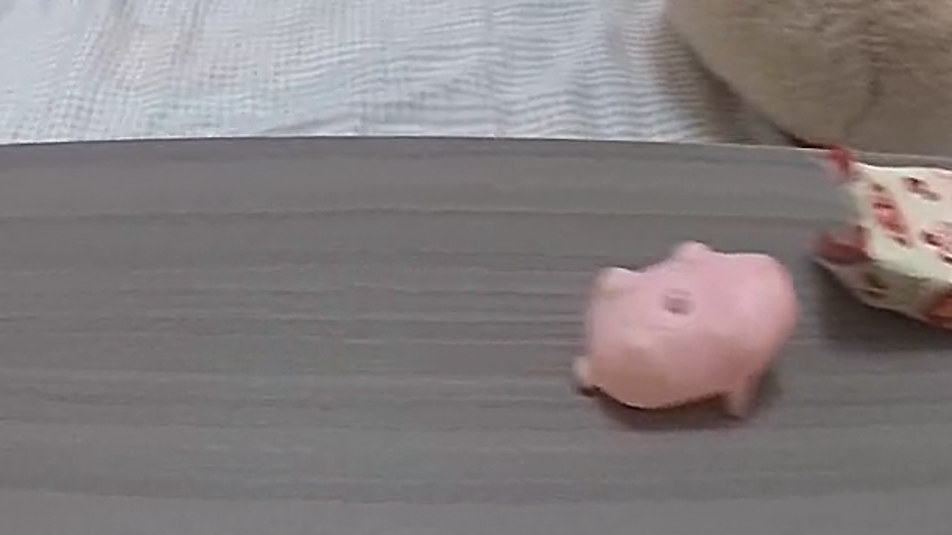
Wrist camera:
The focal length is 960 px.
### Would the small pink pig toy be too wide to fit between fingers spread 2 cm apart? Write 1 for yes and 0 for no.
1

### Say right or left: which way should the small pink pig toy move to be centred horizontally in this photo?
left

